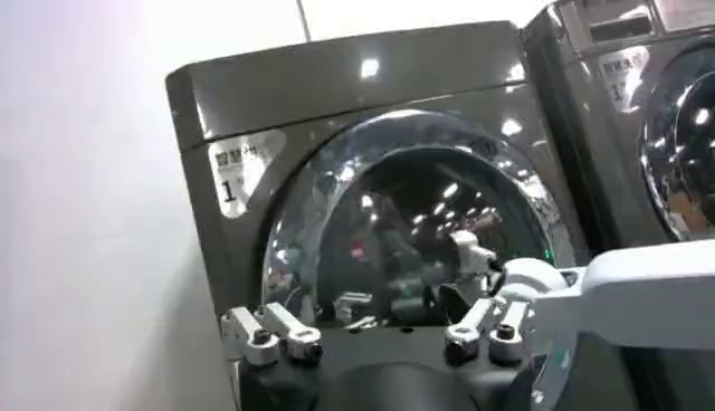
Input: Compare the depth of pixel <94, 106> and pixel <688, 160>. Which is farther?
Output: pixel <94, 106>
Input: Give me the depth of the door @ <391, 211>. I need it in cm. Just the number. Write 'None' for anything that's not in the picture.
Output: 61.2
